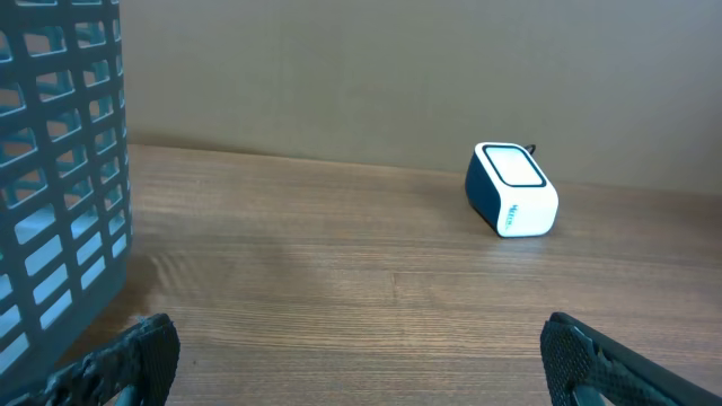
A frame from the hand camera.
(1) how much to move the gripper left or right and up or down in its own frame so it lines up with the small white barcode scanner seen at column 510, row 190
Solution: 18.5 cm right / 11.4 cm down.
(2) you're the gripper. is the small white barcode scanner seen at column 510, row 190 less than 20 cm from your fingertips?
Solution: No.
